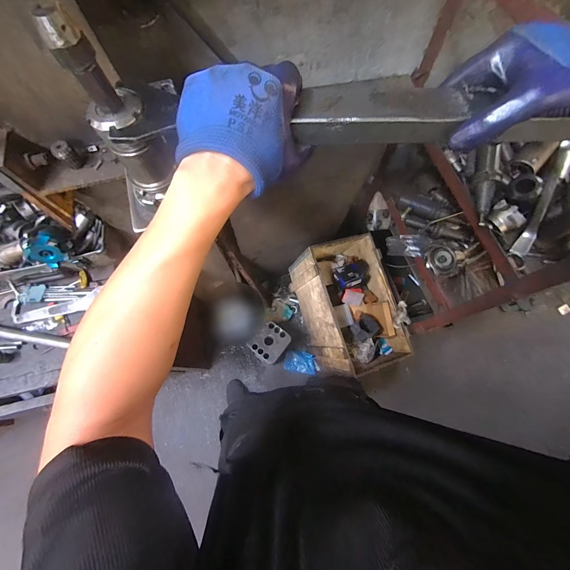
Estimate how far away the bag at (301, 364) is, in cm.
142.0
